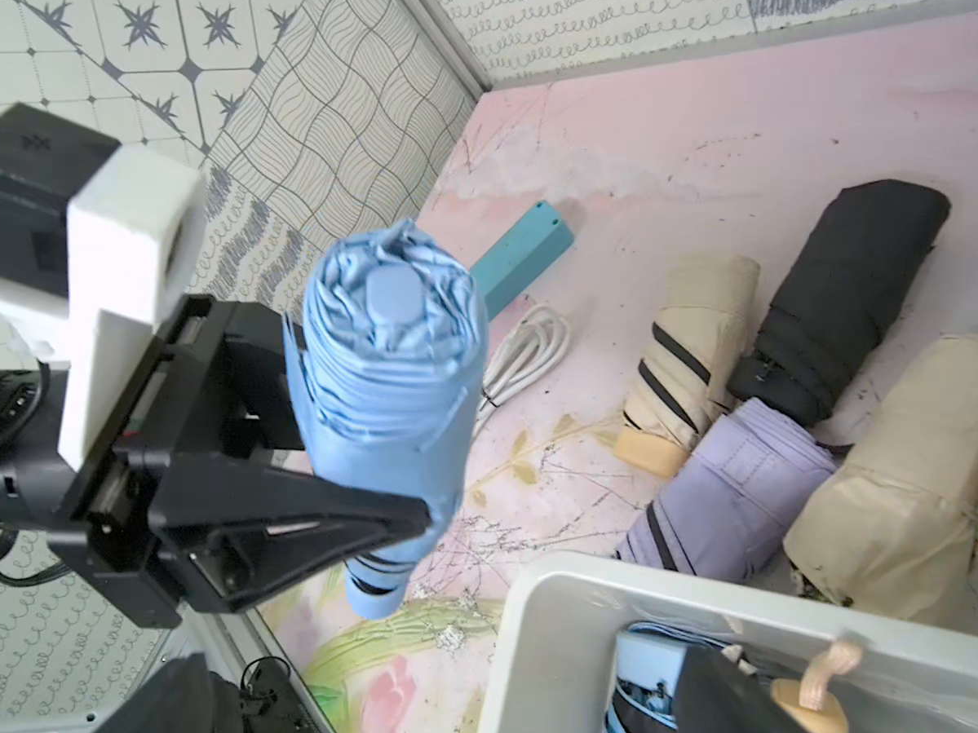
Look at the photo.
How far the fingers are from the cream fabric located at x=881, y=539? A rough figure will do.
About 27 cm
